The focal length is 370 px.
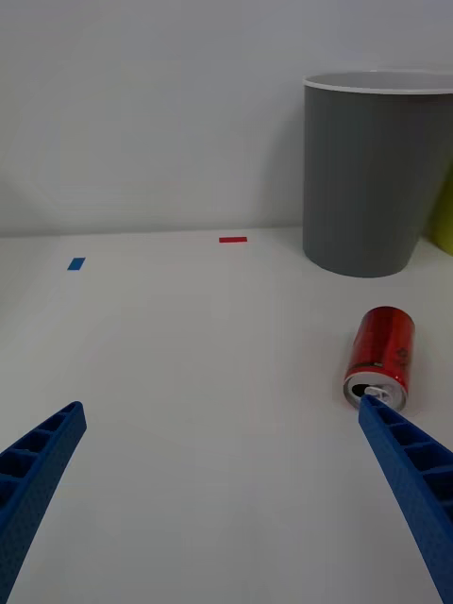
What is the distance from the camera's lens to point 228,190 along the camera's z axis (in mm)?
603

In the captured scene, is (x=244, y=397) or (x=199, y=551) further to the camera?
(x=244, y=397)

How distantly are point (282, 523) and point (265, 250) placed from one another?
0.40 metres

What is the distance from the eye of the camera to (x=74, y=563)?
238mm

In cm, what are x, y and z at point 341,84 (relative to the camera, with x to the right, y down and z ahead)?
(15.9, -30.0, 50.3)

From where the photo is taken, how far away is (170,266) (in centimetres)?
54.3

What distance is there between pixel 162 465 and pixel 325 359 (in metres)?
0.19

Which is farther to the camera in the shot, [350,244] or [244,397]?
[350,244]

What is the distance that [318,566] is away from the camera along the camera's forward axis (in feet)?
0.77

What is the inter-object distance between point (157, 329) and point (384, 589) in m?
0.30

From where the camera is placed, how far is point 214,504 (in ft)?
0.88

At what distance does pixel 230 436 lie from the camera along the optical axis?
1.024 feet

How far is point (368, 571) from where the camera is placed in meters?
0.23

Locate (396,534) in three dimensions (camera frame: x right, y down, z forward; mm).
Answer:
(116, 156, 249)

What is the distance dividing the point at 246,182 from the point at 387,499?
480 mm

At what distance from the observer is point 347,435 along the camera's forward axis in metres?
0.31

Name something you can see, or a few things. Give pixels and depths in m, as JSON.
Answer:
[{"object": "can", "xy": [381, 354], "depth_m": 0.319}]

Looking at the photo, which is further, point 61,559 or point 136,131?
point 136,131
